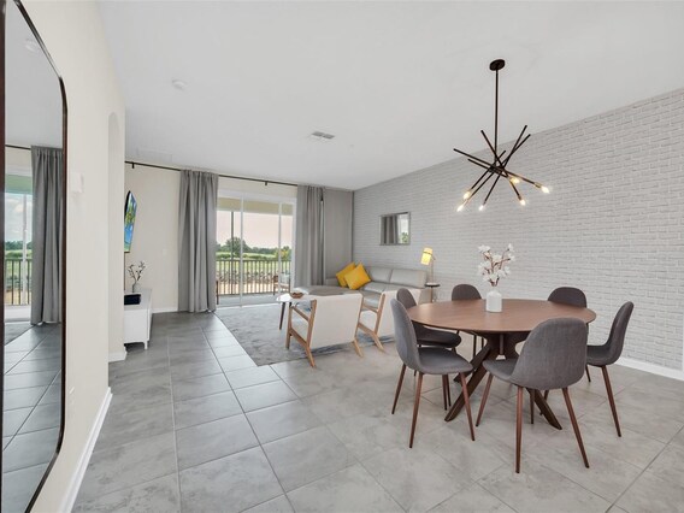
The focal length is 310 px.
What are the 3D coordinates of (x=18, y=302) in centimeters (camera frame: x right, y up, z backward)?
(-94, -14, -94)

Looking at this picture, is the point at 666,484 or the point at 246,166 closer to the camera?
the point at 666,484

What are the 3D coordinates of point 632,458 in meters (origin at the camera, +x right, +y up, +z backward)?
(1.78, -1.23, -1.79)

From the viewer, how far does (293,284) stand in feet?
23.9

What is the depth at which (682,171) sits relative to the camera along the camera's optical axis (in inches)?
112

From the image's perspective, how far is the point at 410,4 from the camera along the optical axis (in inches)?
78.0

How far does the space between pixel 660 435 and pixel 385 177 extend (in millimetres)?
5594

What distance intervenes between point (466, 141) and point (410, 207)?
198cm

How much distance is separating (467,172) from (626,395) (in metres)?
3.52

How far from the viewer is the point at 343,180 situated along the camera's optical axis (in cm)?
687

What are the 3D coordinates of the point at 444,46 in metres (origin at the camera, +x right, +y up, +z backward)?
(0.81, 1.63, -2.35)

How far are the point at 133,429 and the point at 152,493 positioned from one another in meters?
0.72

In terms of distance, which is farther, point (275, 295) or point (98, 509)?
point (275, 295)

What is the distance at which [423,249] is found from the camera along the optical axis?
584 cm

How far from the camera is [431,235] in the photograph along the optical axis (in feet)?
18.5

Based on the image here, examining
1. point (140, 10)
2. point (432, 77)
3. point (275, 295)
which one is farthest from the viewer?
point (275, 295)

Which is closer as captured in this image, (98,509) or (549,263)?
(98,509)

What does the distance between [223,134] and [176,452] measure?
3785 mm

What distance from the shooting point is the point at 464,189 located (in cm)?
496

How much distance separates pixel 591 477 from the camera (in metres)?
1.65

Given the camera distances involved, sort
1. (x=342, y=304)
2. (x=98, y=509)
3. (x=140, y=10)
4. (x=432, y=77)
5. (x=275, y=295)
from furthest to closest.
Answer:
(x=275, y=295)
(x=342, y=304)
(x=432, y=77)
(x=140, y=10)
(x=98, y=509)

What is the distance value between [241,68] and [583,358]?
3395 mm

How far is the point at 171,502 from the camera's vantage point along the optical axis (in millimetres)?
1559
